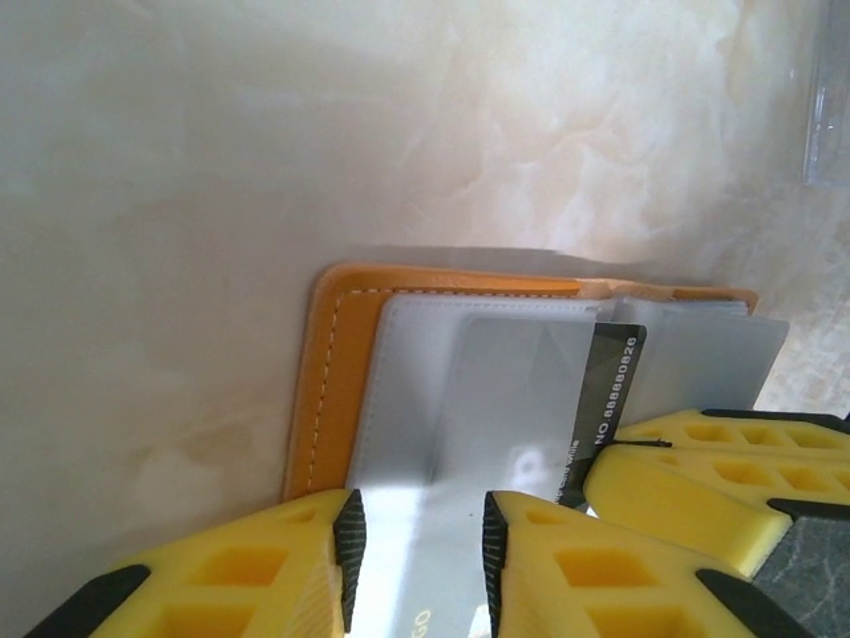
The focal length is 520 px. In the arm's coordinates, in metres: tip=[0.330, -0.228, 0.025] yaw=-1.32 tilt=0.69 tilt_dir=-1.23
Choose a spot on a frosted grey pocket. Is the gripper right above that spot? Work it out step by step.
Frosted grey pocket: at (412, 384)
Where the gripper would land: (398, 494)
Gap right in the picture ≈ 0.002 m
Gap up in the picture ≈ 0.023 m
Picture right, in the arm's axes = (cos(yaw), sin(yaw)) = (cos(-1.32), sin(-1.32)) = (0.248, -0.969)
Picture up, in the arm's axes = (-sin(yaw), cos(yaw)) = (0.969, 0.248)
Move = gap right × picture right + gap up × picture up = 0.002 × (0.248, -0.969) + 0.023 × (0.969, 0.248) = (0.023, 0.004) m
New position = tip + move = (0.330, -0.228) + (0.023, 0.004) = (0.353, -0.224) m
Length of the move = √(0.023² + 0.004²) = 0.023 m
Lined up (within 0.02 m)? 0.023 ≥ 0.02, so no
